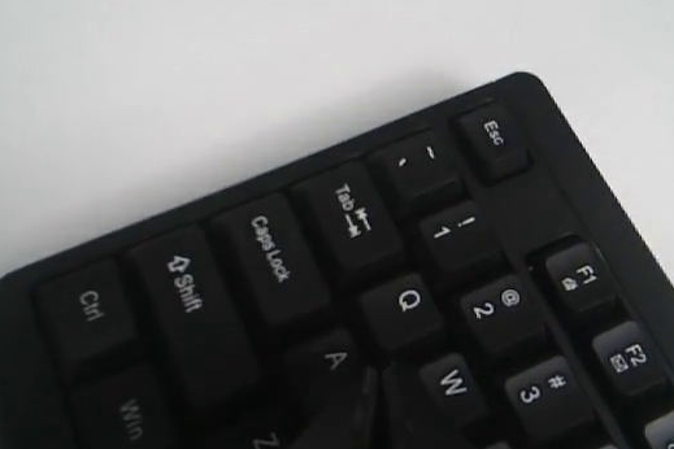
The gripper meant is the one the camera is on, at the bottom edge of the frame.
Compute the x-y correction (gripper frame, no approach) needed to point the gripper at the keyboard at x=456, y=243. 1.7 cm right, 3.0 cm up
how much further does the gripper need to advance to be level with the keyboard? 2.9 cm
